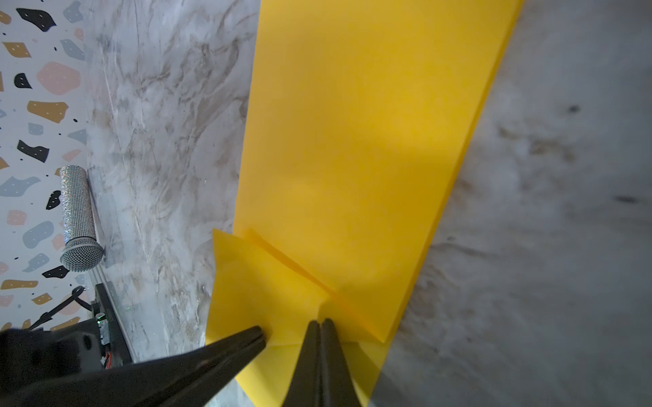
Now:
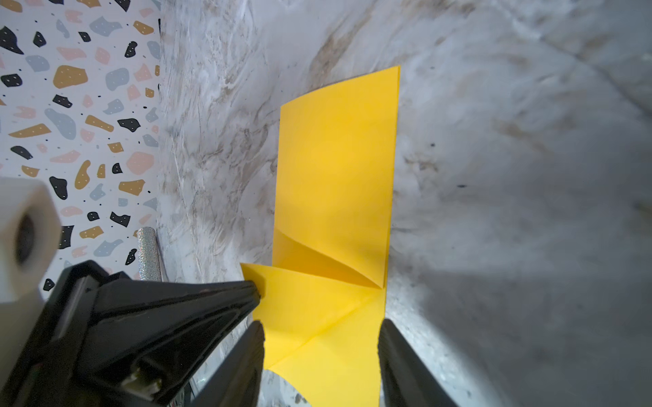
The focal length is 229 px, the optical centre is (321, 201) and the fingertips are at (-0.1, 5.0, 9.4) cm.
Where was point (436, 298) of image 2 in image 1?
[514, 370]
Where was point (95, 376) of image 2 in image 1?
out of view
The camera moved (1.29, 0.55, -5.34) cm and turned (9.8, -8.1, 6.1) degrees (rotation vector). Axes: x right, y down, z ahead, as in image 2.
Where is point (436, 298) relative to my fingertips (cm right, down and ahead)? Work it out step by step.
Same point in image 1: (514, 370)
Lens distortion: small
Without the rotation = (514, 370) rotated by (-9.8, 8.1, -6.1) degrees = (648, 446)
Shift in x = 648 - 436 = 212 px
Pixels from centre = 648 - 321 = 327 px
Depth = (focal length × move right - pixels from centre × move ahead) / shift = (229 × 1.29 - 327 × (-5.34)) / 212 = (295.41 - (-1746.18)) / 212 = 2041.59 / 212 = 9.6 cm
Right of the camera ≈ 4.8 cm
Down from the camera ≈ 3.8 cm
Offset = (right, down, depth) - fingertips = (4.8, 3.8, 9.6) - (-0.1, 5.0, 9.4) = (4.9, -1.2, 0.2) cm
Would closing now pinch that exact spot? maybe
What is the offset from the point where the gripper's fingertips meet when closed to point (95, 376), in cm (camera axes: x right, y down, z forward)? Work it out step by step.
Same point in image 1: out of view, so can't triangulate
Depth ≈ 9.9 cm
Right of the camera ≈ -9.8 cm
Down from the camera ≈ 7.1 cm
Offset = (right, down, depth) - fingertips = (-9.8, 7.1, 9.9) - (-0.1, 5.0, 9.4) = (-9.7, 2.1, 0.5) cm
Would closing now pinch that exact spot? no
